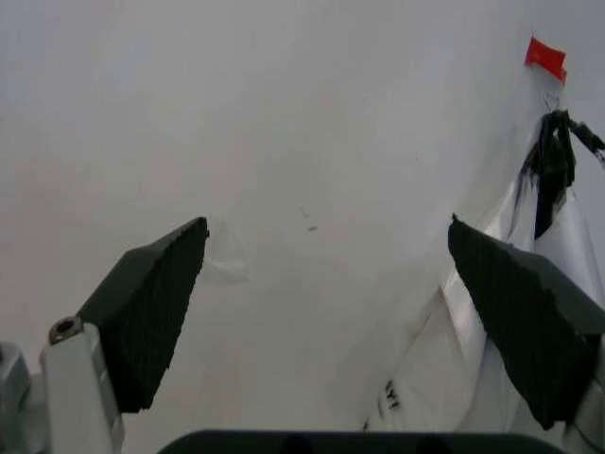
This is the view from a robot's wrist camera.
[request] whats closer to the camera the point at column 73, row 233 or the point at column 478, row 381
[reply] The point at column 478, row 381.
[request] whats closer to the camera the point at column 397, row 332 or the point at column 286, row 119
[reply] The point at column 286, row 119.
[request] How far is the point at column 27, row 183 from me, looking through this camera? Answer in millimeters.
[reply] 374 mm.
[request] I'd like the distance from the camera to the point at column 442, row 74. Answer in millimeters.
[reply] 390 mm.
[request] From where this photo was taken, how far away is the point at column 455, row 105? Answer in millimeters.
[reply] 398 mm.
